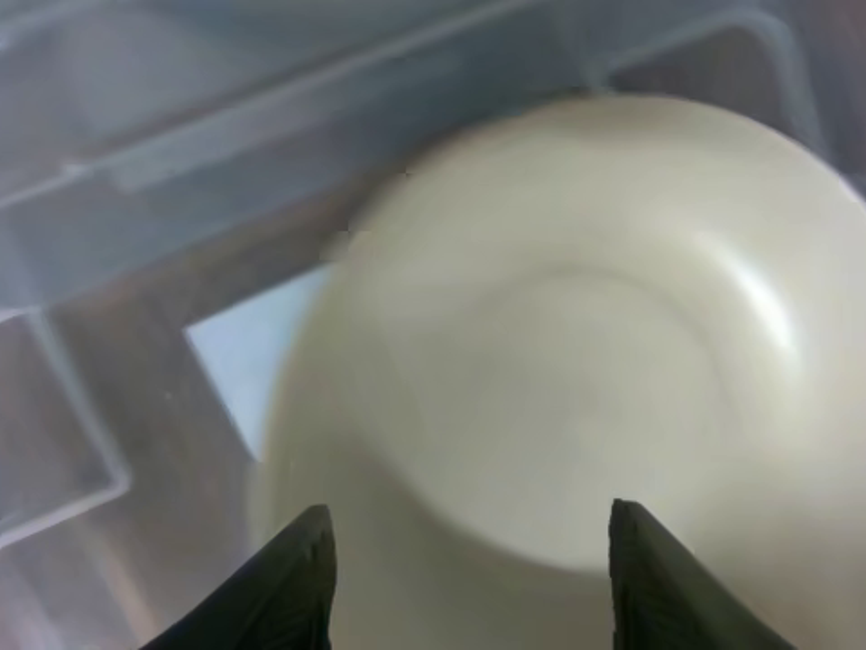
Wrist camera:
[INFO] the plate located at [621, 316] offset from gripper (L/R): right: 6 cm
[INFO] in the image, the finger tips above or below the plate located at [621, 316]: below
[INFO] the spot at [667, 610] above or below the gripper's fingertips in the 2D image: below
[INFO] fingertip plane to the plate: 13 cm
